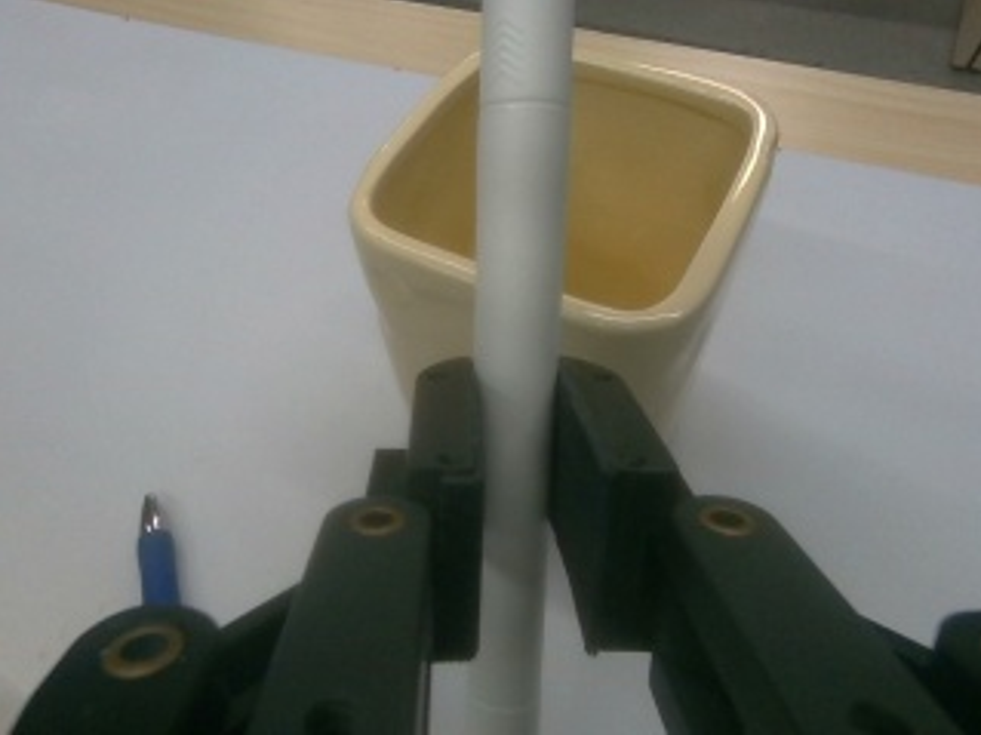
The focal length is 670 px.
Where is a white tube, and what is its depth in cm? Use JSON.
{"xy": [536, 53], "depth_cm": 8.4}
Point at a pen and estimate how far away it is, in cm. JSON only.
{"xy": [155, 545], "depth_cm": 22.1}
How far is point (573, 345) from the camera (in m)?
0.135
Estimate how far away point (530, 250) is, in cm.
8.8
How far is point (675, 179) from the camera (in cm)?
18.4
